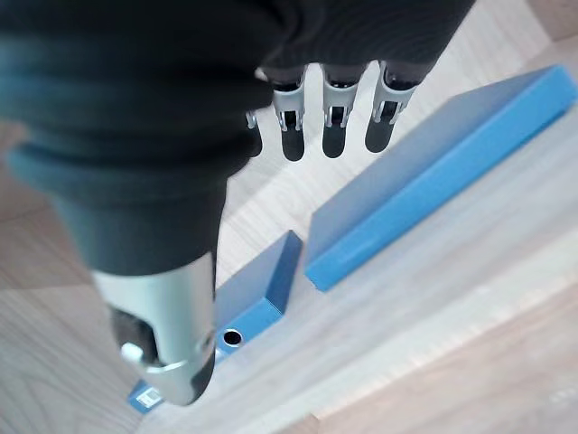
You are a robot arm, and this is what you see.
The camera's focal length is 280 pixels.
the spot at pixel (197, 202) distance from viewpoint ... 0.063 metres
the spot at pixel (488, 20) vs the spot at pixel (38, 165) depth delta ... 0.405 metres
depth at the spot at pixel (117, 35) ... 0.042 metres
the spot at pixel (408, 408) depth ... 0.430 metres
